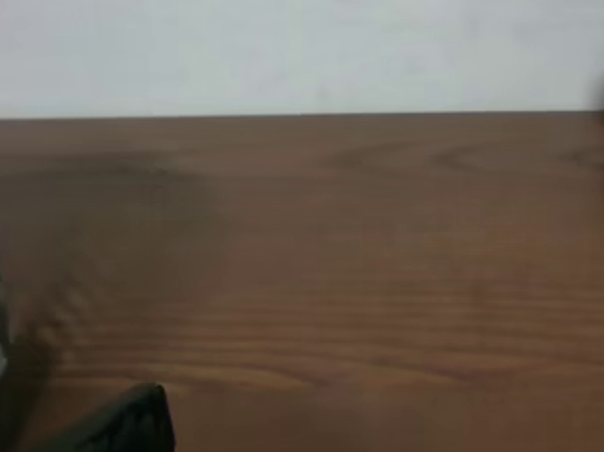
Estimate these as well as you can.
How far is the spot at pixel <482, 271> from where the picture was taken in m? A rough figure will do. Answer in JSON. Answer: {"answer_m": 0.39}
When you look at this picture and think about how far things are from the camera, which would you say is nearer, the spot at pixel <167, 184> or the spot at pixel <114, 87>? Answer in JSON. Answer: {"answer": "spot at pixel <167, 184>"}
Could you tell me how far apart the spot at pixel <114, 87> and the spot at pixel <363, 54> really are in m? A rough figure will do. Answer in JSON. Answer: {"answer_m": 0.25}
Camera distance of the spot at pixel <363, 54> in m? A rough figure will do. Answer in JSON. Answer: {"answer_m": 0.59}
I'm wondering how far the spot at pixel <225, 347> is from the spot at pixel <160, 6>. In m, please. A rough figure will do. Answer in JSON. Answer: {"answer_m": 0.37}
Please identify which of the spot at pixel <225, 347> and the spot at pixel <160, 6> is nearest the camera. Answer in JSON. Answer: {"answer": "spot at pixel <225, 347>"}
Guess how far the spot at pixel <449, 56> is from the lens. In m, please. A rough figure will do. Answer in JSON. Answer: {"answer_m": 0.58}
